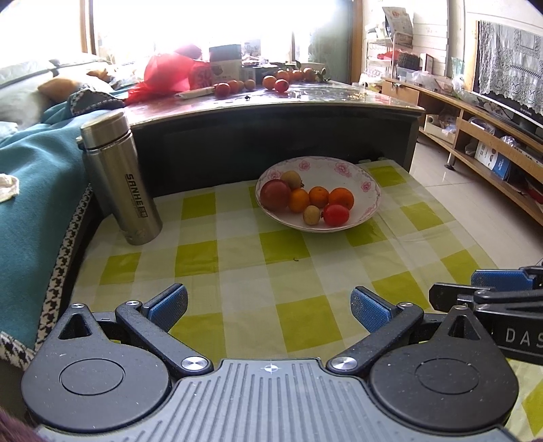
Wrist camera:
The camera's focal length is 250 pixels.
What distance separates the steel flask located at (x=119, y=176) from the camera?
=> approximately 26.8 centimeters
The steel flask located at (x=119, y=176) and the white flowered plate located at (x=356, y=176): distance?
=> approximately 34.9 centimeters
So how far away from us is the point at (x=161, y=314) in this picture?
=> approximately 10.5 centimeters
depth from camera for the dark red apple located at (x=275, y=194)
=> approximately 32.6 centimeters
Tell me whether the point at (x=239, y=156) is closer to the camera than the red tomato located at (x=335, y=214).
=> no
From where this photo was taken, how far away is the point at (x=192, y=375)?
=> approximately 5.8 centimeters
